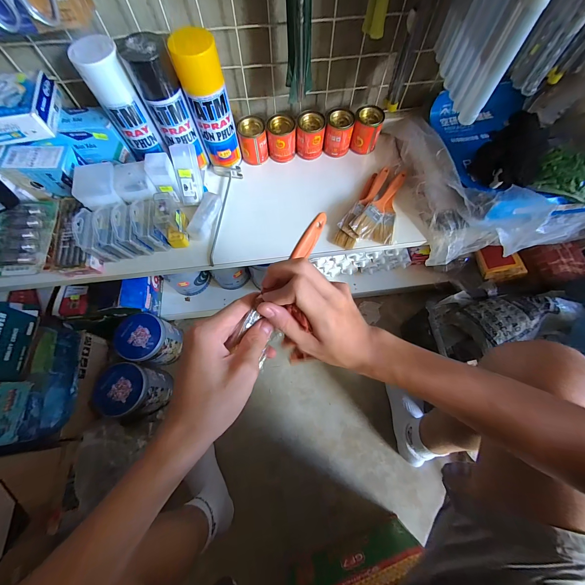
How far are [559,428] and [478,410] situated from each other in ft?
0.18

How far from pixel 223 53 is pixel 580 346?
2.853 feet

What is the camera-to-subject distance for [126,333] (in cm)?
62.7

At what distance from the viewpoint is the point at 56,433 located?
47.9 cm

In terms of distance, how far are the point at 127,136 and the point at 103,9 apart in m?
0.16

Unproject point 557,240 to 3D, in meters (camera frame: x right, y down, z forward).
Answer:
(0.496, -0.097, 0.482)

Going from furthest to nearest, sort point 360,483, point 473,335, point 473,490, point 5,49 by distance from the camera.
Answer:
point 360,483, point 473,335, point 5,49, point 473,490

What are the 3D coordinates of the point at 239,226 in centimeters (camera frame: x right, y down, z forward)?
(-12.0, -15.0, 58.3)

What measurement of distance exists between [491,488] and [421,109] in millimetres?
643

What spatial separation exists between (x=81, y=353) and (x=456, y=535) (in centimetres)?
73.6

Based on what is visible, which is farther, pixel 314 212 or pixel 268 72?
pixel 314 212

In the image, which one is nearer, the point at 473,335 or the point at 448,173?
the point at 448,173

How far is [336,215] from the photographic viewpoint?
0.48 meters

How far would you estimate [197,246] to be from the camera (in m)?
0.48

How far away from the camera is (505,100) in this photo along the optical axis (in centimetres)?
50.8

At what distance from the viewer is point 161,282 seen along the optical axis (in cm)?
75.5

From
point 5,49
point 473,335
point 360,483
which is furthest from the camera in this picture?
point 360,483

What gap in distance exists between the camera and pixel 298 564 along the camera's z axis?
0.54 m

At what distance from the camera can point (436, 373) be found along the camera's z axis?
25.2 centimetres

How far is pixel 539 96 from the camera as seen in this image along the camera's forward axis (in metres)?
0.49

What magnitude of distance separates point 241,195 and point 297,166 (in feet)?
0.46

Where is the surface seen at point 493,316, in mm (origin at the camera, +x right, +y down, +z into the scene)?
(427, 51, 547)

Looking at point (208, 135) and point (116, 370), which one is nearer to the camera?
point (208, 135)
